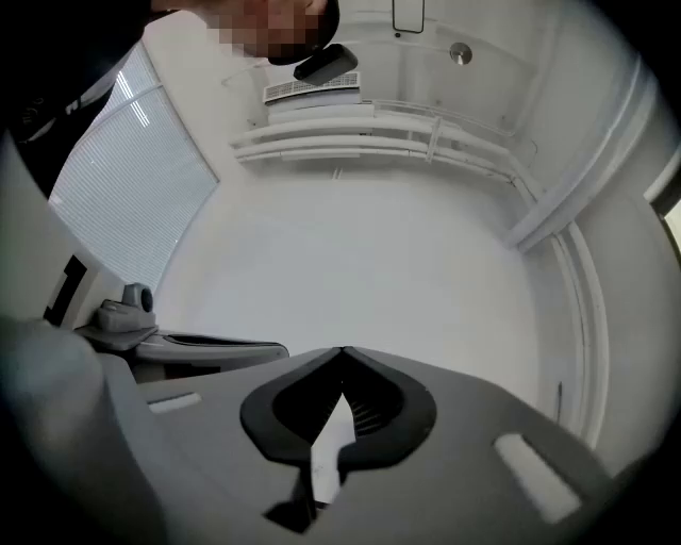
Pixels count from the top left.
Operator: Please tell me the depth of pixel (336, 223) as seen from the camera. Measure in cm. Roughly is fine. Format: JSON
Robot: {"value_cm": 123}
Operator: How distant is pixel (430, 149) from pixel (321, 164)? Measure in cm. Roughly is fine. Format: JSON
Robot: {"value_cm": 113}
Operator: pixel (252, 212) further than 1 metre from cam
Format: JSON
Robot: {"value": true}
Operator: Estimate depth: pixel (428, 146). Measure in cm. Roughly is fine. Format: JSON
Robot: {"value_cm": 111}
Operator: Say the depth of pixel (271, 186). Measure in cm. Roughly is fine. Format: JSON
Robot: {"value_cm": 151}
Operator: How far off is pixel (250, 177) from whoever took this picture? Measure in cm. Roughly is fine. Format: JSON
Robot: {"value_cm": 158}
